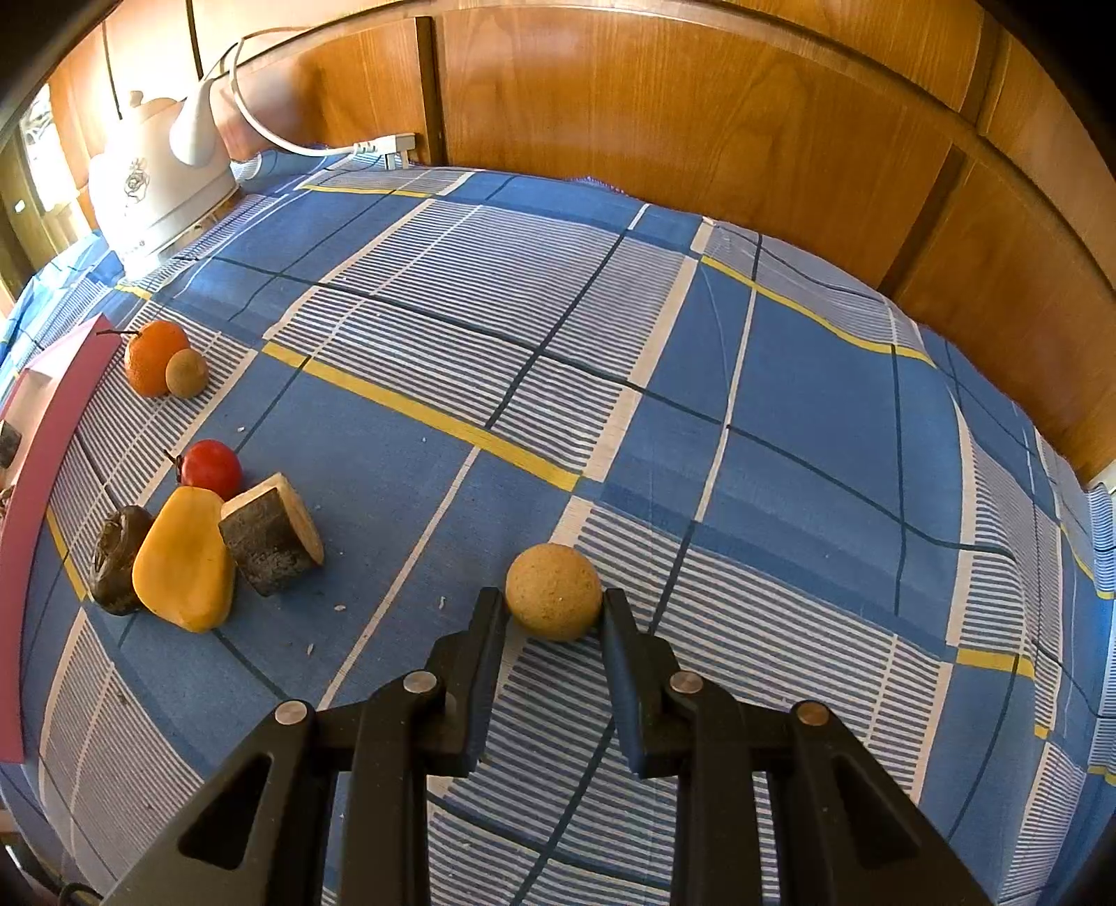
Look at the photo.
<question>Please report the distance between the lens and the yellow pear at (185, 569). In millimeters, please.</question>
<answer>95 millimeters.</answer>
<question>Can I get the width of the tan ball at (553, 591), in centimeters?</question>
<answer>2.6 centimeters.</answer>
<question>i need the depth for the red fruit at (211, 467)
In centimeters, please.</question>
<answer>12.0 centimeters.</answer>
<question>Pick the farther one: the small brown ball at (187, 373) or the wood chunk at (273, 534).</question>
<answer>The small brown ball.</answer>
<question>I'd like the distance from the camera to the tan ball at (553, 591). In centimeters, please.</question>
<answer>10.8 centimeters.</answer>
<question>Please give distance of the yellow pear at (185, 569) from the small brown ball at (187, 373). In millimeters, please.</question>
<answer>111 millimeters.</answer>
